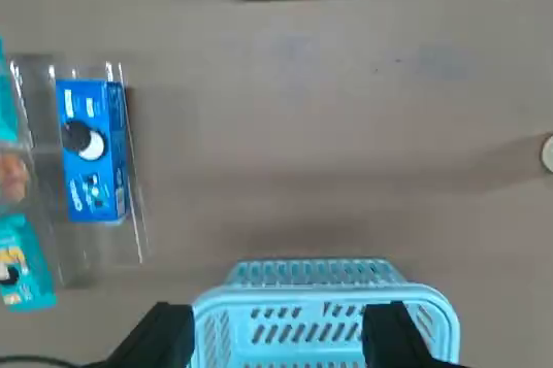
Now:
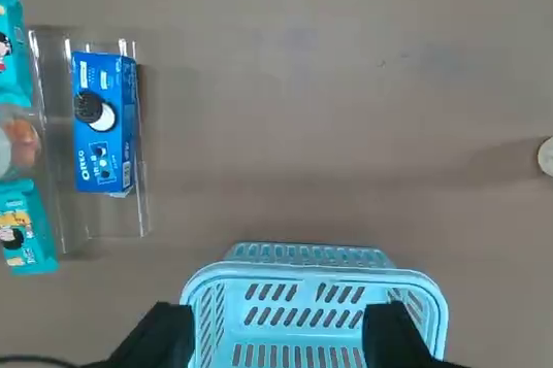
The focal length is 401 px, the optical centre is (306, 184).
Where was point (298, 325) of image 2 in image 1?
[307, 340]
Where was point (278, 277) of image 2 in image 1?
[281, 300]
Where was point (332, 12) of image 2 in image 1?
[321, 21]
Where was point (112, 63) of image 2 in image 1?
[98, 90]
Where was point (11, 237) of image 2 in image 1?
[6, 275]
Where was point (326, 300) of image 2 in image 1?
[334, 314]
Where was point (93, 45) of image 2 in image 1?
[79, 71]
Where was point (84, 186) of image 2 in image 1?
[77, 216]
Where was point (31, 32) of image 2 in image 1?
[13, 63]
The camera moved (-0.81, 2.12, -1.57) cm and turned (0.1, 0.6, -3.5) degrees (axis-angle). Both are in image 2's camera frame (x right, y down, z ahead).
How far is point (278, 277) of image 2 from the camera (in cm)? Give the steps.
Same point in image 1: (281, 300)
Lens distortion: small
With the camera's turn undone = (281, 300) rotated by (-0.1, -0.6, 3.5) degrees = (270, 299)
Shift in y = 299 - 277 = 22 px
Pixels from centre = 299 - 184 = 115 px
Depth = (focal length · move down - pixels from centre · move ahead) / shift = (401 · 2.12 - 115 · (-1.57)) / 22 = (850.12 - (-180.55)) / 22 = 1030.67 / 22 = 46.8 cm
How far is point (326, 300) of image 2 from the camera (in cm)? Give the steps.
Same point in image 1: (334, 314)
Lens distortion: small
With the camera's turn undone = (334, 314) rotated by (-0.1, -0.6, 3.5) degrees = (322, 316)
Shift in y = 316 - 300 = 16 px
Pixels from centre = 316 - 184 = 132 px
Depth = (focal length · move down - pixels from centre · move ahead) / shift = (401 · 2.12 - 132 · (-1.57)) / 16 = (850.12 - (-207.24)) / 16 = 1057.36 / 16 = 66.1 cm
